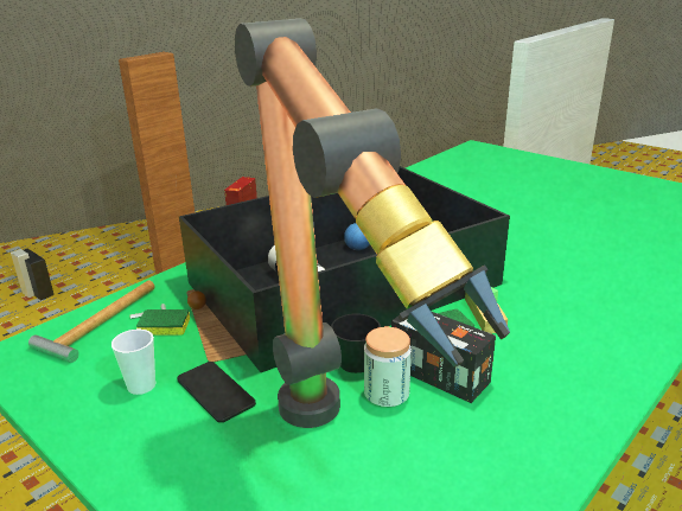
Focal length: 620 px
Input: Please determine whether the jar at 387,366 is closer to the camera than the ball at 355,238.
Output: Yes.
Input: How far does the spot at pixel 579,170 lie from the point of view of this shot? Round it.
Output: 2.09 meters.
Input: Which has more distance from the camera: the hammer at 87,326 or the box at 440,370?
Output: The hammer.
Input: How far is the spot at pixel 114,344 from where the picture was taken? Round it.
Output: 1.07 meters.
Input: At what distance from the camera does the spot at pixel 314,476 appear? Round it.
Output: 0.92 meters.
Input: How far does the camera sit from the spot at pixel 499,229? Round it.
Output: 1.34 meters.
